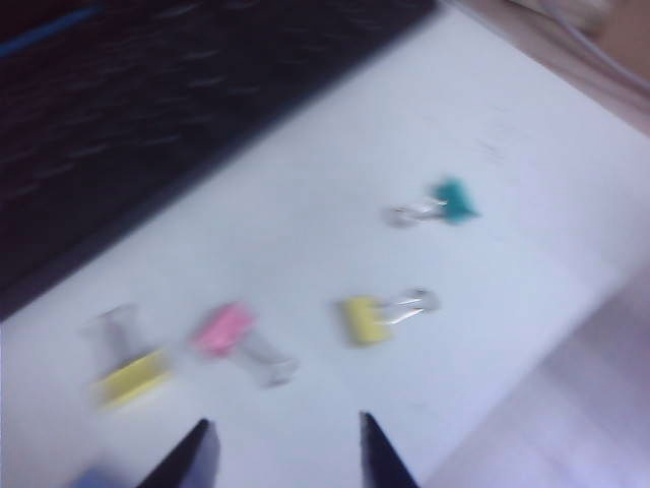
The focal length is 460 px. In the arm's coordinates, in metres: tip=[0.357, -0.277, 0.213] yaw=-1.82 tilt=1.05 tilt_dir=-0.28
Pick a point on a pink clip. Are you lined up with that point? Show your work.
Pink clip: at (224, 327)
Going straight down, the gripper lands at: (292, 482)
Error right in the image ≈ -0.039 m
Error up in the image ≈ 0.068 m
Image right, in the arm's axes = (cos(yaw), sin(yaw)) = (cos(-1.82), sin(-1.82)) = (-0.247, -0.969)
Image up, in the arm's axes = (-sin(yaw), cos(yaw)) = (0.969, -0.247)
Move = error right × image right + error up × image up = -0.039 × (-0.247, -0.969) + 0.068 × (0.969, -0.247) = (0.076, 0.021) m
New position = tip + move = (0.357, -0.277) + (0.076, 0.021) = (0.433, -0.256) m
Length of the move = √(0.076² + 0.021²) = 0.079 m
Lined up (within 0.02 m)? 0.079 ≥ 0.02, so no
